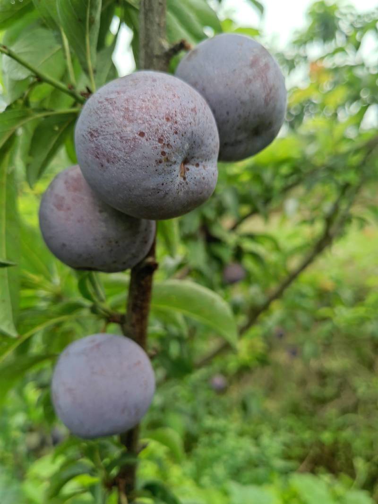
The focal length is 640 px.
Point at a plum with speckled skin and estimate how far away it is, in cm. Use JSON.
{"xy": [149, 145], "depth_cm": 21.3}
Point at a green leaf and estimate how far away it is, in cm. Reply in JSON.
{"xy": [196, 305], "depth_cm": 32.8}
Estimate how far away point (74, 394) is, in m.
0.27
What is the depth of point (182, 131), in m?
0.22
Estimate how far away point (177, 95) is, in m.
0.22
